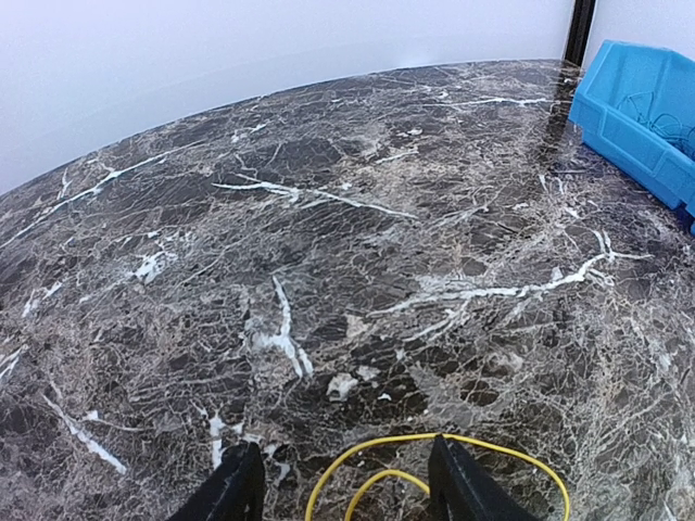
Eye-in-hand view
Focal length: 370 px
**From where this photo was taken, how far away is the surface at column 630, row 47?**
26.2 centimeters

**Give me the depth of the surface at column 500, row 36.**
50.9 centimeters

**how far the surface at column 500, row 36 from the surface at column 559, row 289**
51.6 centimeters

